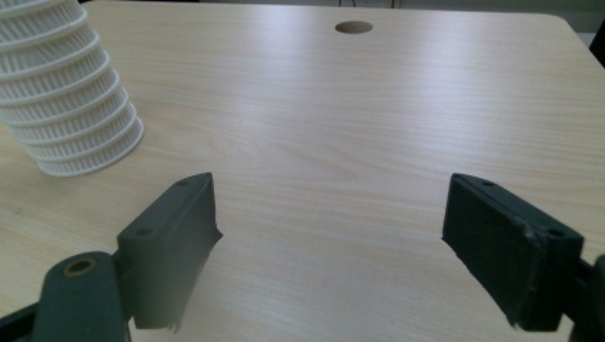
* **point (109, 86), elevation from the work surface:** 4.9cm
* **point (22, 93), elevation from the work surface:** 6.5cm
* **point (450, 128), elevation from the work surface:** 0.0cm
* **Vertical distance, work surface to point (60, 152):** 2.2cm
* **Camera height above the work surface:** 14.4cm
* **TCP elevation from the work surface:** 6.2cm
